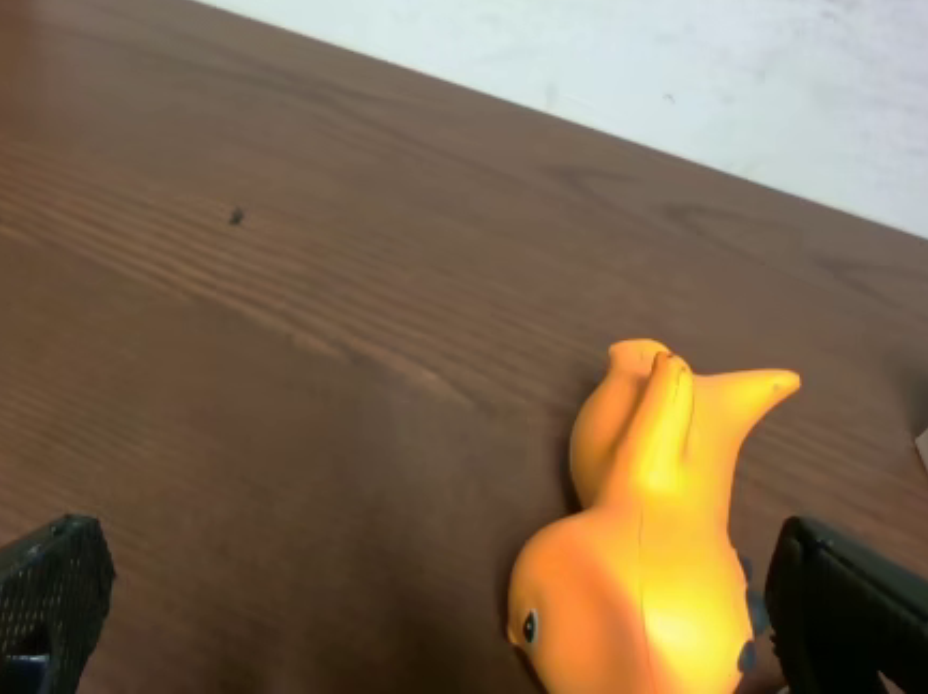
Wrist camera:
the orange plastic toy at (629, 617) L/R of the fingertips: right
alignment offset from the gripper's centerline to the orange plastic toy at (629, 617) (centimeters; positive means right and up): (5.4, -8.2)
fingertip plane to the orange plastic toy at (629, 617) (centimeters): 5.9
